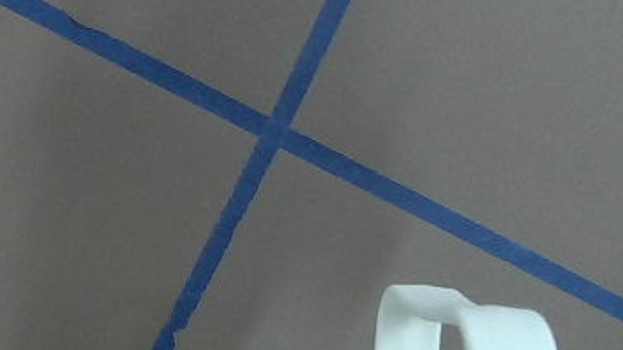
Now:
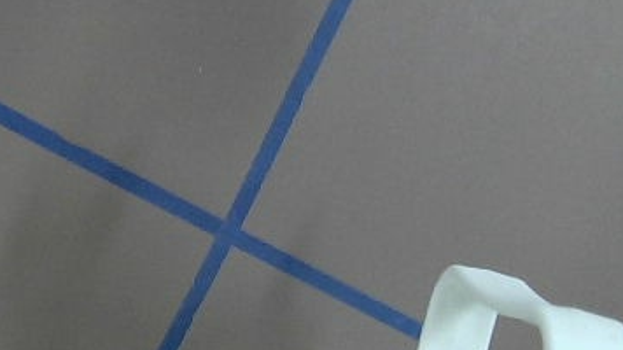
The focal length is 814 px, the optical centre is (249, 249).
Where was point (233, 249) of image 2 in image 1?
[281, 151]
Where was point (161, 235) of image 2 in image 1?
[194, 134]
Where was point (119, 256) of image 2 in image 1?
[145, 159]
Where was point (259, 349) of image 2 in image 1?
[312, 270]
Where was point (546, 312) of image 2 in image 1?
moved
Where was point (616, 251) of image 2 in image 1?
out of view
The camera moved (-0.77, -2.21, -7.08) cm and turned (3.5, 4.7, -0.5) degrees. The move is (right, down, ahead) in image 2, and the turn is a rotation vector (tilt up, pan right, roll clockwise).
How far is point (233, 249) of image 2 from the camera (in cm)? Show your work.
Match in image 1: (281, 151)
Lens distortion: small
Without the rotation = (281, 151) rotated by (-3.5, -4.7, 0.5) degrees = (215, 201)
Disparity in y = 201 - 249 = -48 px
Pixels from centre = 201 - 249 = -48 px
Depth = (focal length × move down - pixels from centre × move ahead) / disparity = (814 × (-2.21) - (-48) × (-7.08)) / (-48) = (-1798.94 - 339.84) / (-48) = -2138.78 / (-48) = 44.6 cm
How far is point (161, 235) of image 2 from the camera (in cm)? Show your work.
Match in image 1: (194, 134)
Lens distortion: small
Without the rotation = (194, 134) rotated by (-3.5, -4.7, 0.5) degrees = (128, 183)
Disparity in y = 183 - 235 = -52 px
Pixels from centre = 183 - 249 = -66 px
Depth = (focal length × move down - pixels from centre × move ahead) / disparity = (814 × (-2.21) - (-66) × (-7.08)) / (-52) = (-1798.94 - 467.28) / (-52) = -2266.22 / (-52) = 43.6 cm
